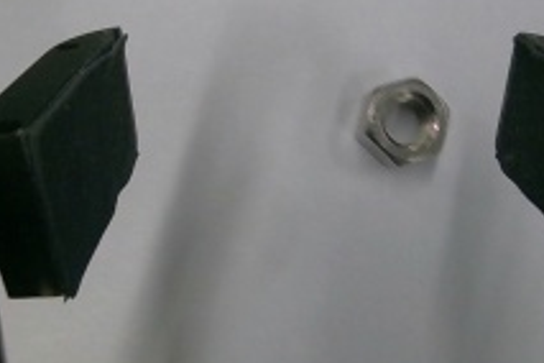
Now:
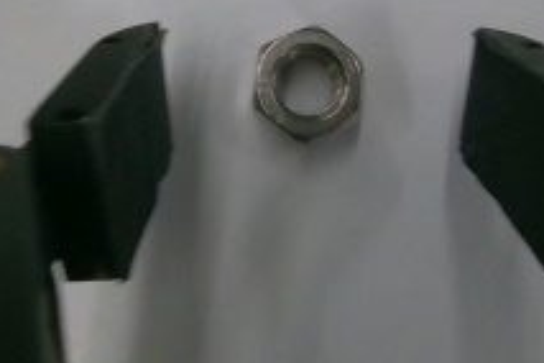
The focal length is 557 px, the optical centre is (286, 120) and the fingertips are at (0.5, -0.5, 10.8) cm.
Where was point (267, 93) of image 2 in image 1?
[377, 124]
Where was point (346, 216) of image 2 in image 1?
[423, 228]
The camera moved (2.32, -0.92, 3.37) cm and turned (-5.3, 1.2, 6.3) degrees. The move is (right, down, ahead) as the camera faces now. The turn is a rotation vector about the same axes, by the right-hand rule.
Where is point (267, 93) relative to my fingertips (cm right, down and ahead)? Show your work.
In image 1: (377, 124)
Lens distortion: small
Corrected for the turn = (377, 124) rotated by (5.3, -1.2, -6.3) degrees = (363, 63)
Disparity in x = 363 - 267 = 96 px
Pixels from centre = 363 - 286 = 77 px
Depth = (focal length * move right - pixels from centre * move ahead) / disparity = (557 * 2.32 - 77 * 3.37) / 96 = (1292.24 - 259.49) / 96 = 1032.75 / 96 = 10.8 cm
Right of the camera = (x - centre x) * depth / focal length = (267 - 286) * 10.8 / 557 = -0.4 cm
Down from the camera = (y - centre y) * depth / focal length = (93 - 120) * 10.8 / 557 = -0.5 cm
From the fingertips = (right, down, depth) - fingertips = (-0.4, -0.5, 10.8) - (0.5, -0.5, 10.8) = (-0.9, 0.0, 0.0) cm
Would closing now pinch that exact spot? yes
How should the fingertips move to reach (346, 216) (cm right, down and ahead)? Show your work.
In image 1: (423, 228)
Lens distortion: small
Corrected for the turn = (423, 228) rotated by (5.3, -1.2, -6.3) degrees = (417, 160)
Disparity in x = 417 - 346 = 71 px
Pixels from centre = 417 - 286 = 131 px
Depth = (focal length * move right - pixels from centre * move ahead) / disparity = (557 * 2.32 - 131 * 3.37) / 71 = (1292.24 - 441.47) / 71 = 850.77 / 71 = 12.0 cm
Right of the camera = (x - centre x) * depth / focal length = (346 - 286) * 12.0 / 557 = 1.3 cm
Down from the camera = (y - centre y) * depth / focal length = (216 - 120) * 12.0 / 557 = 2.1 cm
From the fingertips = (right, down, depth) - fingertips = (1.3, 2.1, 12.0) - (0.5, -0.5, 10.8) = (0.8, 2.6, 1.2) cm
Would closing now pinch that exact spot? no
